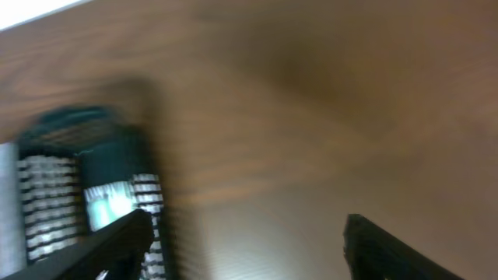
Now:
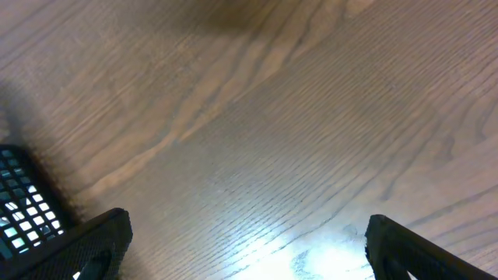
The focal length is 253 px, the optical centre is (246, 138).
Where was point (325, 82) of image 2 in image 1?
[433, 163]
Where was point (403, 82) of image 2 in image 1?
out of view
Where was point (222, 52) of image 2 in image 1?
[345, 110]
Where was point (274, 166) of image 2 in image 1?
hidden
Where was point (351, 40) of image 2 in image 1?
[465, 133]
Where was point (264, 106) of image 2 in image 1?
[370, 167]
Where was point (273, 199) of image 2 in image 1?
hidden
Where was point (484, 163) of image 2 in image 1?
out of view
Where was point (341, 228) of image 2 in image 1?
out of view
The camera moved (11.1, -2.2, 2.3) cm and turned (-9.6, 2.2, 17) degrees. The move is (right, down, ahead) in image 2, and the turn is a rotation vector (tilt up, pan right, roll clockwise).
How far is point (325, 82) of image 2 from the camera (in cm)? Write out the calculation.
Match in image 1: (433, 163)
Lens distortion: small
Without the rotation = (433, 163) rotated by (9.6, -2.2, -17) degrees = (414, 67)
Parallax in x = 414 - 325 = 89 px
Pixels from centre = 414 - 246 = 168 px
Depth = (focal length * move right - pixels from centre * move ahead) / parallax = (253 * 11.1 - 168 * 2.3) / 89 = (2808.3 - 386.4) / 89 = 2421.9 / 89 = 27.2 cm
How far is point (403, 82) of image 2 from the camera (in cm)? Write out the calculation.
Match in image 1: out of view, so can't triangulate
Depth ≈ 25.8 cm
